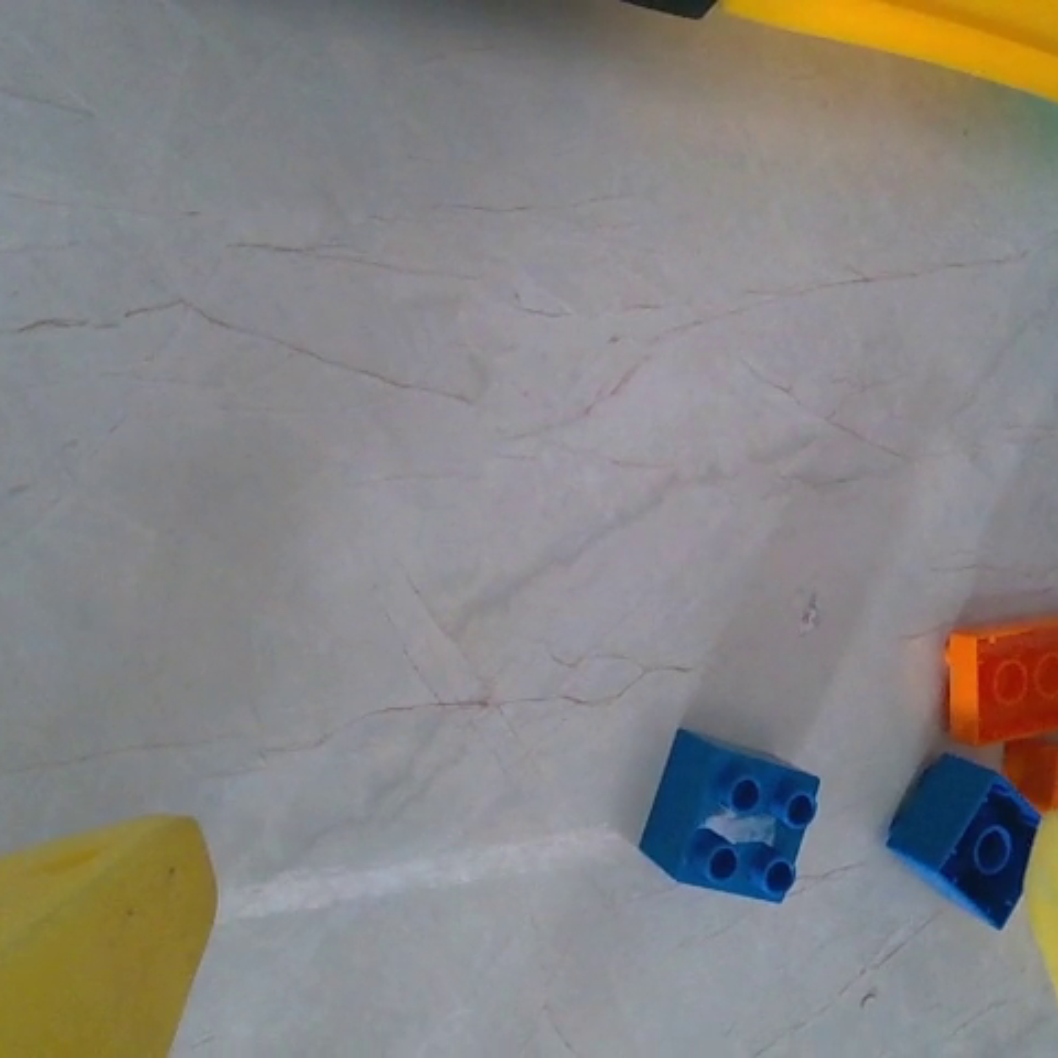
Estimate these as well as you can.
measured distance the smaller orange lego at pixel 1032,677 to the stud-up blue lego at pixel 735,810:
10.9 centimetres
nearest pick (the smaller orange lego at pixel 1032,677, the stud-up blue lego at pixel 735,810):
the stud-up blue lego
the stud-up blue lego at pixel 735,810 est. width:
3.7 centimetres
